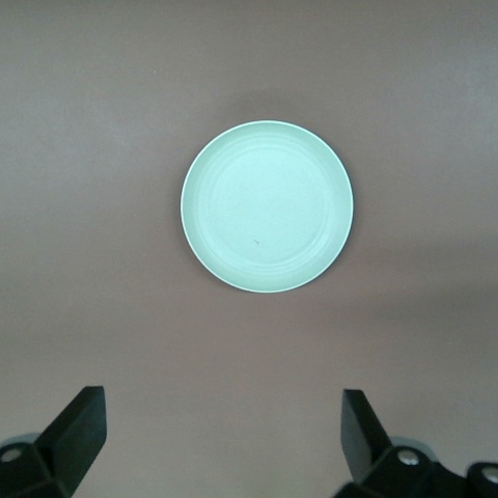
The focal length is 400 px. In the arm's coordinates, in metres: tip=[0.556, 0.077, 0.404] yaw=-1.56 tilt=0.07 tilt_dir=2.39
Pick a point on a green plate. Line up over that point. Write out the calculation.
Green plate: pixel (268, 192)
Where the gripper would land: (257, 245)
Error right in the image ≈ 0.016 m
Error up in the image ≈ 0.072 m
Image right, in the arm's axes = (cos(yaw), sin(yaw)) = (cos(-1.56), sin(-1.56)) = (0.011, -1.000)
Image up, in the arm's axes = (-sin(yaw), cos(yaw)) = (1.000, 0.011)
Move = error right × image right + error up × image up = 0.016 × (0.011, -1.000) + 0.072 × (1.000, 0.011) = (0.072, -0.015) m
Target = tip + move = (0.556, 0.077) + (0.072, -0.015) = (0.628, 0.062) m
Length of the move = √(0.072² + (-0.015)²) = 0.074 m
Lined up already (within 0.02 m)? 0.074 ≥ 0.02, so no
